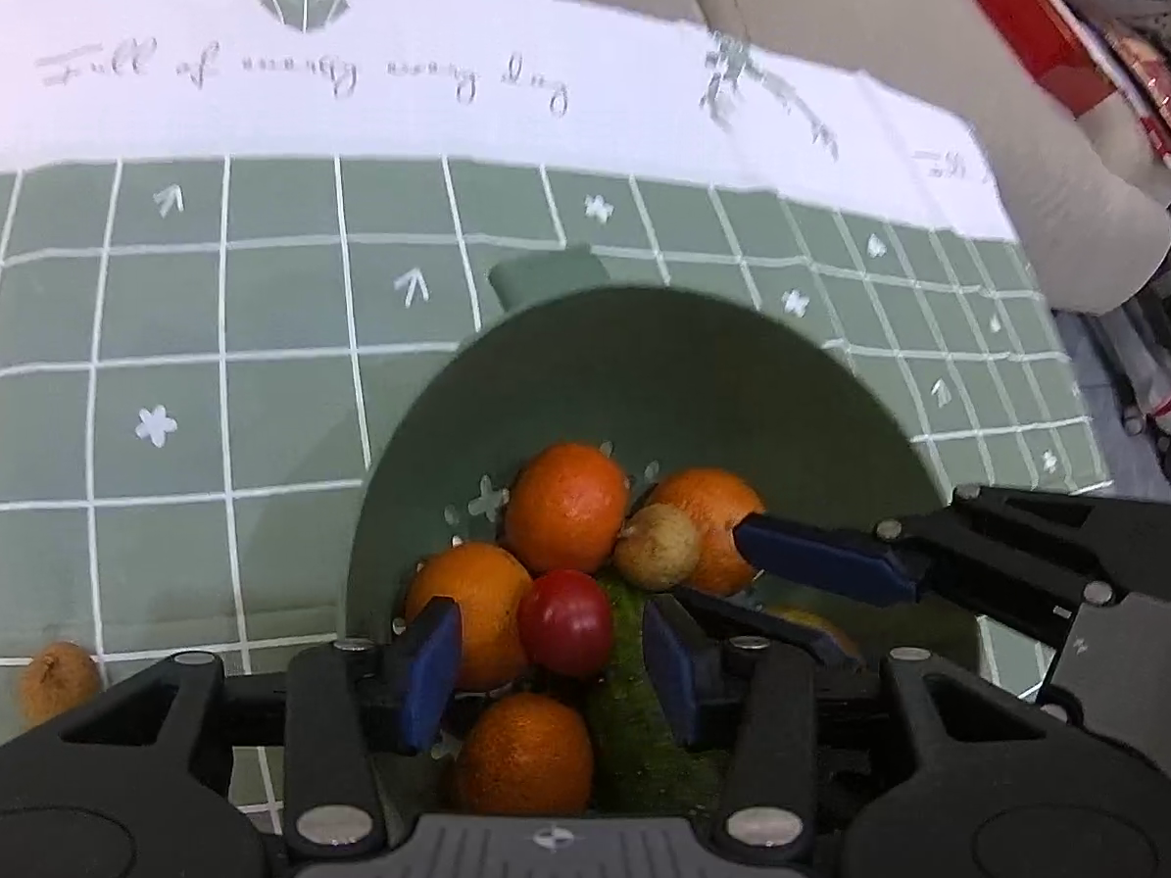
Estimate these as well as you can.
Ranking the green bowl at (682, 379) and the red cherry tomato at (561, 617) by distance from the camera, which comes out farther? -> The green bowl is further away.
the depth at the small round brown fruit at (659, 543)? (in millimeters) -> Roughly 214mm from the viewpoint.
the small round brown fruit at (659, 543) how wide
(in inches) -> 1.0in, roughly.
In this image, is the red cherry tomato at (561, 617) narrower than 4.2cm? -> Yes
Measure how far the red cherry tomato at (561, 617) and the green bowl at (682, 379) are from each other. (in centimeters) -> I get 9.2cm.
